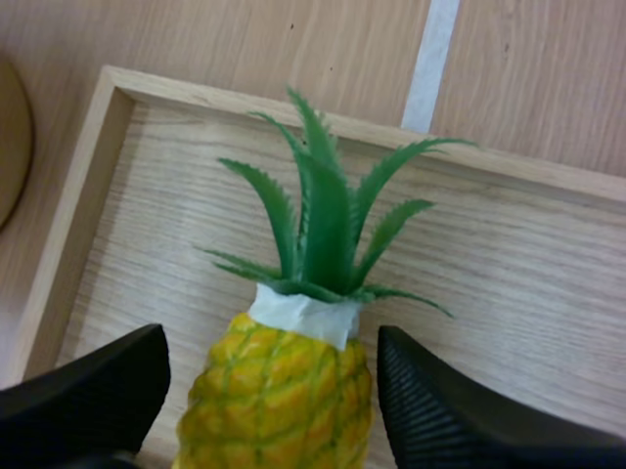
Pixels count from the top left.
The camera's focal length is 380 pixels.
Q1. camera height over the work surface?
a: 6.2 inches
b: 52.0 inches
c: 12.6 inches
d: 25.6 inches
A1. a

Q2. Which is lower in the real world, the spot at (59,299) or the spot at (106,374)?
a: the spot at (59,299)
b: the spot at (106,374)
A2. a

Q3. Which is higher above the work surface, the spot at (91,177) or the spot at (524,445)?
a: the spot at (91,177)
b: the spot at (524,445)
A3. b

